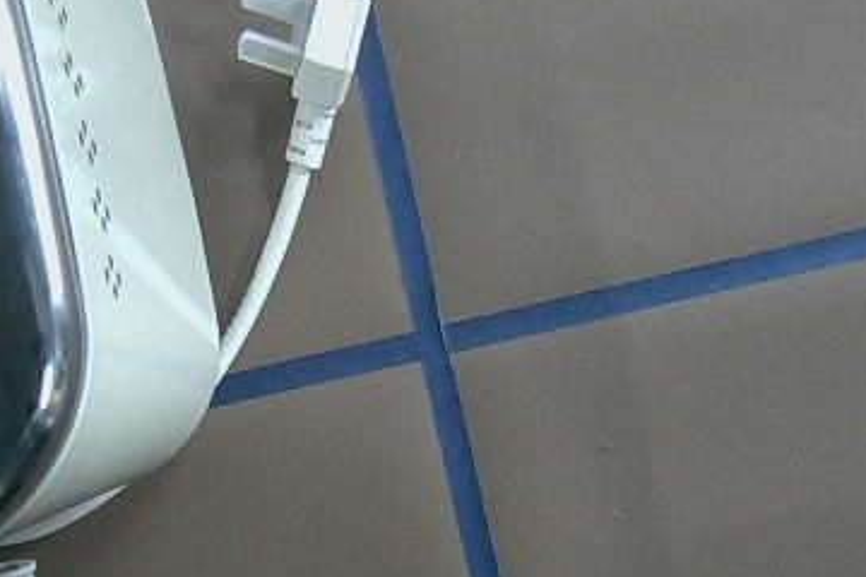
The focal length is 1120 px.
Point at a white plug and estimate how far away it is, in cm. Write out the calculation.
Position in the image: (325, 25)
Edges: (239, 54), (349, 81)
Span in pixels = sqrt((349 - 239)**2 + (81 - 54)**2) = 113 px
Actual span ~ 3.5 cm
Distance from the camera = focal length * actual span / span in pixels = 1120 * 3.5 / 113 = 34.7 cm
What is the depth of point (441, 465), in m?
0.369
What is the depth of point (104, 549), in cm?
37.2
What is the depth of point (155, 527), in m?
0.371
